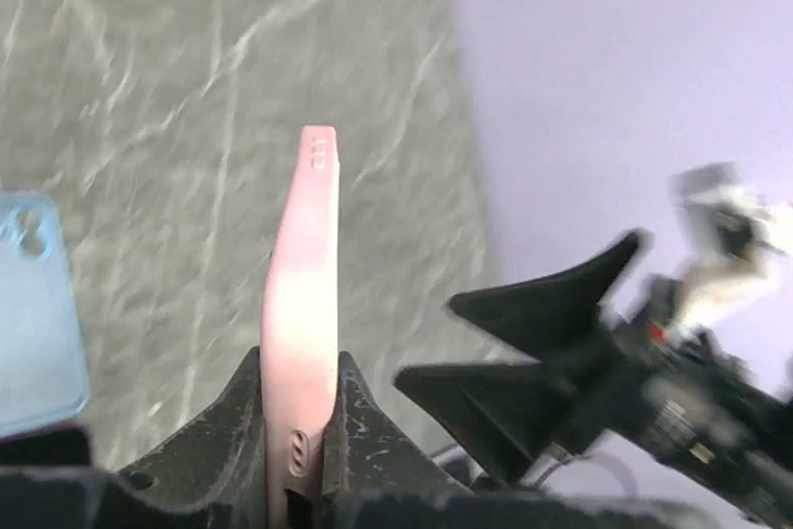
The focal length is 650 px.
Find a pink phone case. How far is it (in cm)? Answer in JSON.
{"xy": [299, 301], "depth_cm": 10.7}
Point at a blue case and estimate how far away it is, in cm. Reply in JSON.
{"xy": [18, 353], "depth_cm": 42.1}
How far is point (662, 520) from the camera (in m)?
0.033
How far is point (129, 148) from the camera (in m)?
0.499
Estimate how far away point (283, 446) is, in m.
0.105
